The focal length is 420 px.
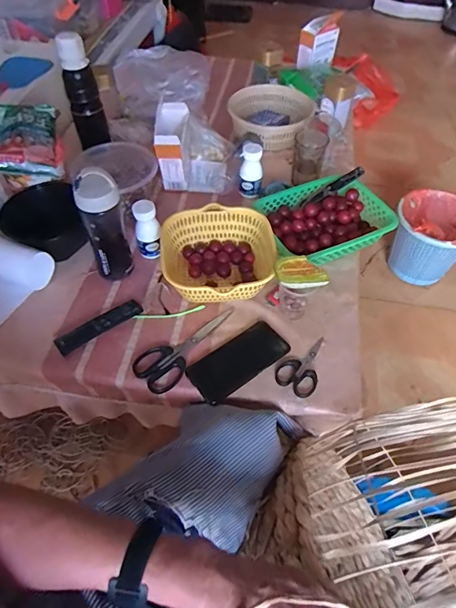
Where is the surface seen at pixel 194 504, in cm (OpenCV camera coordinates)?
(-4.2, 24.7, 51.1)

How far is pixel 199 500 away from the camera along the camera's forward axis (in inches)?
20.31

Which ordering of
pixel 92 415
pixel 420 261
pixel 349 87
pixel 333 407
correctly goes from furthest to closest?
pixel 420 261, pixel 349 87, pixel 92 415, pixel 333 407

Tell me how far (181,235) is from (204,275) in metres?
0.089

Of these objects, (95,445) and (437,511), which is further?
(95,445)

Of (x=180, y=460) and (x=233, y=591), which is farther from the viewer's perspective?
(x=180, y=460)

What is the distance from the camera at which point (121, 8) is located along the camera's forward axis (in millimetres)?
1561

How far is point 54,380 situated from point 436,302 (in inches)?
42.99

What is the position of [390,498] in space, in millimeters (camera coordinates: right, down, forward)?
(319, 380, 815)

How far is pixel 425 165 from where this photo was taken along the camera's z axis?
1643mm

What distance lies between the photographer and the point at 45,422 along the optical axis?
1.018 m

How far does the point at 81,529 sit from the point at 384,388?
940 millimetres

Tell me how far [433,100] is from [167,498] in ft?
7.131

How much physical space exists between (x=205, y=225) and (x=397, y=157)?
1215mm

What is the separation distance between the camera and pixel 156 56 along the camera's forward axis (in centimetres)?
107.5

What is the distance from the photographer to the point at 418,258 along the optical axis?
3.936 feet

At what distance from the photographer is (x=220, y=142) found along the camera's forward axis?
1.002 metres

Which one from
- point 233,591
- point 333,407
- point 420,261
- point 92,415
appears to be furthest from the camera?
point 420,261

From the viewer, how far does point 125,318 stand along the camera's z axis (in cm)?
69.5

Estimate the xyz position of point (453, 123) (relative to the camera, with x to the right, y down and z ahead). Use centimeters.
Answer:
(101.8, -81.5, 187.7)

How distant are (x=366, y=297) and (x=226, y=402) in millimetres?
824

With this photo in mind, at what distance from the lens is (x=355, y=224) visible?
0.813m

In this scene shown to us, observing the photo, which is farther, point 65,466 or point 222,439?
point 65,466
